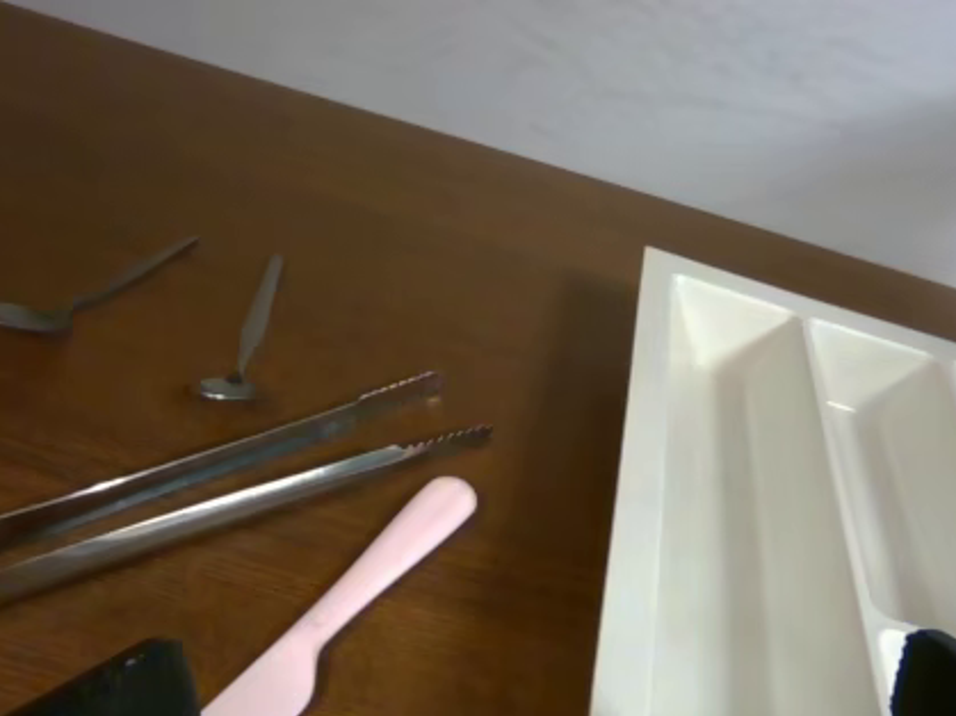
> Do you need to move left to be aligned with the pink knife?
A: Yes B: No
A: Yes
> Do you need to move left to be aligned with the spoon at (7, 315)?
A: Yes B: No
A: Yes
> What's the z-distance of the spoon at (7, 315) from the camera?
A: 12.6 inches B: 18.2 inches
A: 12.6 inches
> Can you tell how far the pink knife is from the camera?
A: 2.7 inches B: 4.9 inches C: 15.9 inches D: 8.8 inches
D: 8.8 inches
